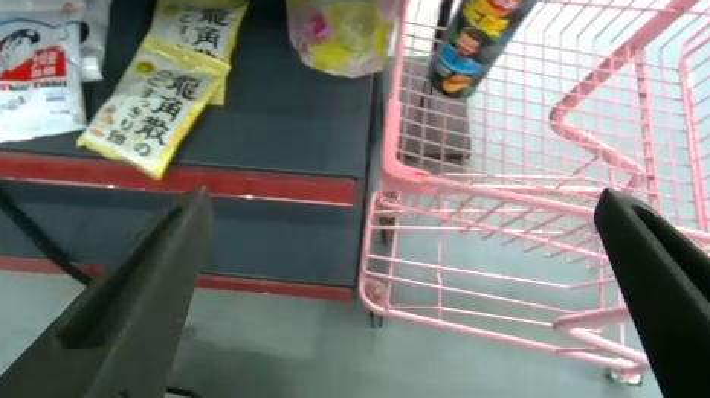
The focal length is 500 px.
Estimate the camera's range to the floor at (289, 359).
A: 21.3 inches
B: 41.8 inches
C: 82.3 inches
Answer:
B
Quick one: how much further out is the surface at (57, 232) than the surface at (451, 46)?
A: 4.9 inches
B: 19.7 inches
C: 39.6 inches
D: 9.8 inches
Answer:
B
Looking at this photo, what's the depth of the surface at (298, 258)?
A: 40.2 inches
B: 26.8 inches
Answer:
A
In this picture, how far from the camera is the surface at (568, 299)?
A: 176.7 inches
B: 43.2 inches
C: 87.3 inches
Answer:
B
